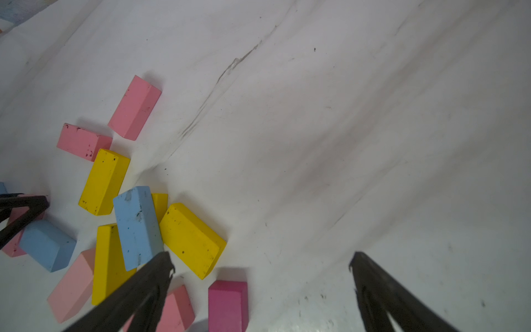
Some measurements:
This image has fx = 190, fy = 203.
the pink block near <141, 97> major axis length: 2.4 in.
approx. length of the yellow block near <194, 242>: 2.4 in.
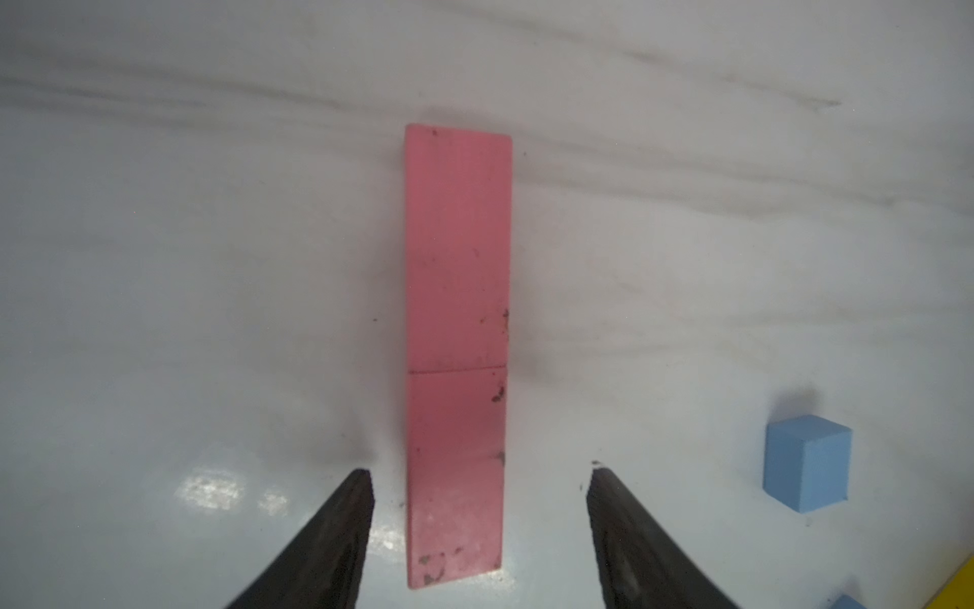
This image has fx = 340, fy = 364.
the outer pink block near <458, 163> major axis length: 4.6 in.
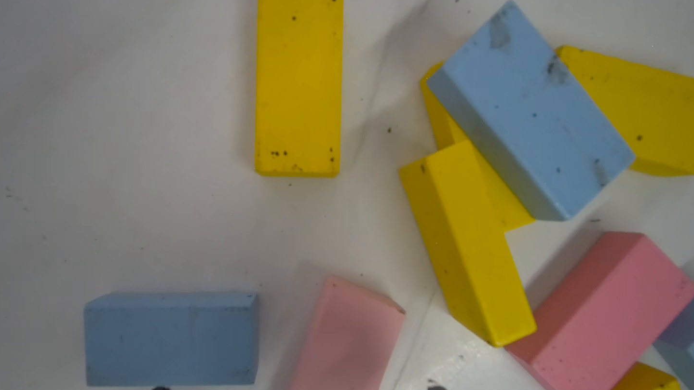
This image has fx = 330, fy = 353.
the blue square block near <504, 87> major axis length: 2.3 in.
